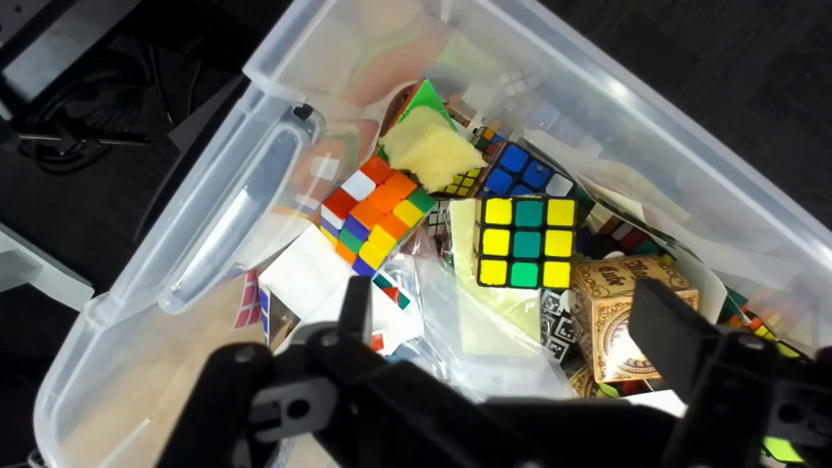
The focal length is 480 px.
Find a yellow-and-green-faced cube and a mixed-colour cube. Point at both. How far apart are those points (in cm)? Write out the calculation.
Yellow-and-green-faced cube: at (524, 229), depth ≈ 28.6 cm
Mixed-colour cube: at (374, 210), depth ≈ 32.2 cm
Gap across the image ≈ 9.4 cm
Depth gap = 32.2 - 28.6 = 3.6 cm
Total distance = √(gap across the image² + depth gap²) = √(9.4² + 3.6²) = 10.1 cm
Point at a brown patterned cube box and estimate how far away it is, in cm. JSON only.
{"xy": [605, 278], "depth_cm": 30.0}
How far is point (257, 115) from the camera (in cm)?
18.4
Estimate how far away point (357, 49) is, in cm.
23.0
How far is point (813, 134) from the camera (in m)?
1.136
